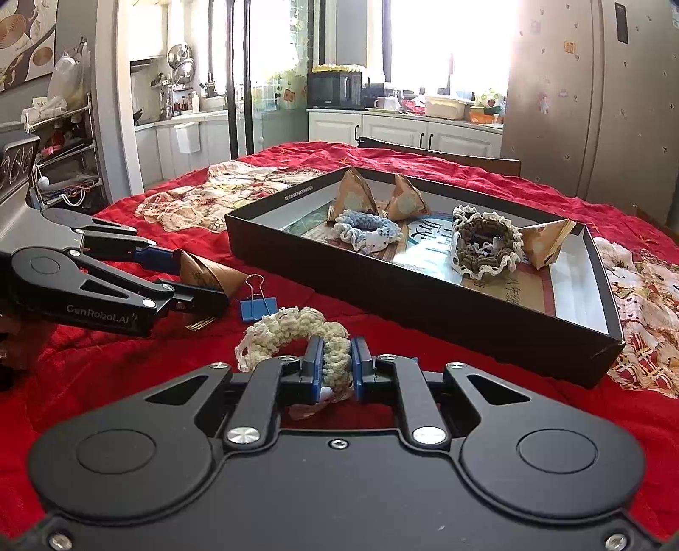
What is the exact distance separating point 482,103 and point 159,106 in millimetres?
3728

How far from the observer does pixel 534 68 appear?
946mm

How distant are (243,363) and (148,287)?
0.237 ft

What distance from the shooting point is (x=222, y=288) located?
0.204 meters

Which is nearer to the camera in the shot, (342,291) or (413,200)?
(342,291)

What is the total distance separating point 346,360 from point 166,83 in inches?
167.03

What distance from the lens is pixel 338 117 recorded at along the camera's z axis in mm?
1982

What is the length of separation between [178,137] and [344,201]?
9.848 ft

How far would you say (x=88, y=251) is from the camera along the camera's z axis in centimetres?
17.4

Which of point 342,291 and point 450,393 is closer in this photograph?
point 450,393

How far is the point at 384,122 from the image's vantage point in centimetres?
182.6

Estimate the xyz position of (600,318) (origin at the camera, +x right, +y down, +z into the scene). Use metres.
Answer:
(0.191, 0.038, 0.168)

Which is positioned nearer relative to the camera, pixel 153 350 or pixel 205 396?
pixel 205 396

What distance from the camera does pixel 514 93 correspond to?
41.62 inches

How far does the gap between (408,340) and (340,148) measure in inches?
21.95

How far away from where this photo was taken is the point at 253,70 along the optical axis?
1736 millimetres

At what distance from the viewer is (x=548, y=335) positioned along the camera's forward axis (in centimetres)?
14.9

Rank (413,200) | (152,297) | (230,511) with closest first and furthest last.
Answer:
(230,511) < (152,297) < (413,200)

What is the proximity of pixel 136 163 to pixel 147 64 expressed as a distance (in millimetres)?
2984

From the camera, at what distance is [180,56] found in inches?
113.04

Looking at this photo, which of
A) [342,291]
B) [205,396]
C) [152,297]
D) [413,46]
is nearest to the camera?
[205,396]

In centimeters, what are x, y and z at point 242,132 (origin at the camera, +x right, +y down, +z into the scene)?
(-61.9, -88.3, 188.8)

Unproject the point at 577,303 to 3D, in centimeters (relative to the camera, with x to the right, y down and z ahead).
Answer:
(20.3, 3.1, 21.0)
